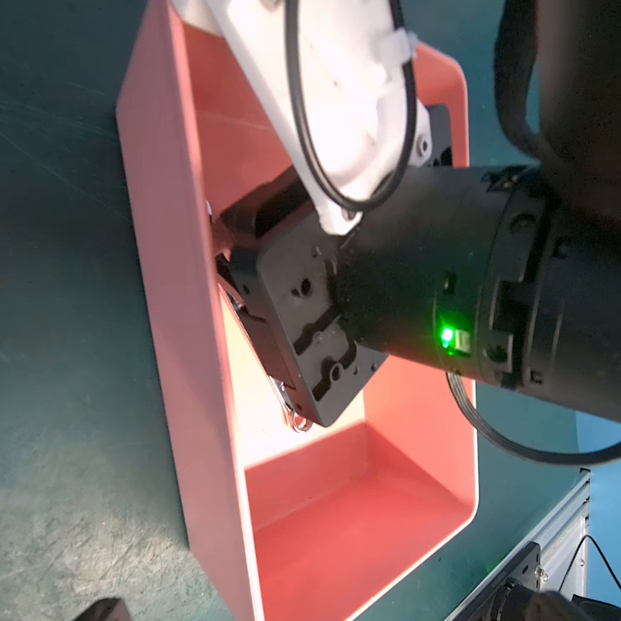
Operator: What advance is still needed to bring the fingertips level with the salmon-pink storage box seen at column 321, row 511, in m?
Robot: Something like 0.126 meters.
